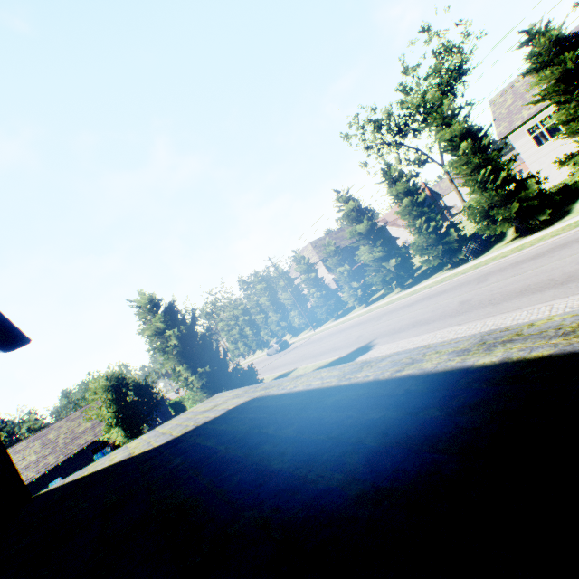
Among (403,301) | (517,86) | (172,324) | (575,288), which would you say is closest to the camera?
(575,288)

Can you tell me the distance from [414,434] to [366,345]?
1694cm

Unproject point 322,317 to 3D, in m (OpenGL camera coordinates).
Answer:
(4.29, -3.58, -37.59)

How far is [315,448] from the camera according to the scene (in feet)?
6.74

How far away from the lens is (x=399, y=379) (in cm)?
291

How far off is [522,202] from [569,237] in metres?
6.09

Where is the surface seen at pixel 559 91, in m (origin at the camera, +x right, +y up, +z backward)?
(15.32, 11.21, -16.42)

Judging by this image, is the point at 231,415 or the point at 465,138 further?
the point at 465,138

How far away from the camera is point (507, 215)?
19562 millimetres

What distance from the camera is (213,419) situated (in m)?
5.50

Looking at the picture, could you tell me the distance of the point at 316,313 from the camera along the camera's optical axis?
42.0 m

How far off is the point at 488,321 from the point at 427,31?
35.0 meters

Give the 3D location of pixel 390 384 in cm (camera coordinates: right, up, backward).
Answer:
(99, -94, -285)

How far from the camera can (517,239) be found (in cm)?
2092

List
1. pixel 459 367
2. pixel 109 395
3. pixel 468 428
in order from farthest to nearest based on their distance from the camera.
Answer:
pixel 109 395 → pixel 459 367 → pixel 468 428

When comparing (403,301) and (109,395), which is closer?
(109,395)

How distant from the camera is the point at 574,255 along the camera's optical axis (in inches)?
480

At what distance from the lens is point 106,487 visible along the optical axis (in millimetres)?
3562

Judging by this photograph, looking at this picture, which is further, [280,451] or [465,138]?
[465,138]

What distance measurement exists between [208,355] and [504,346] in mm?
16494

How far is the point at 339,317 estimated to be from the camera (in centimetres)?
3744

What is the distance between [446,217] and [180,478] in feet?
263

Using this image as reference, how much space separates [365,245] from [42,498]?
28.9m
